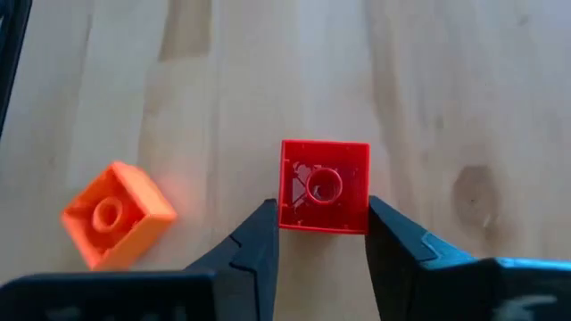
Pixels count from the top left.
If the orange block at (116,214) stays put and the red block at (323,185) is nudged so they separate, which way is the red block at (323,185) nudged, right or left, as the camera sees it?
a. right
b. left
a. right
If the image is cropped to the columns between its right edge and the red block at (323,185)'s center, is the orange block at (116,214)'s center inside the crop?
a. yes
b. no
b. no
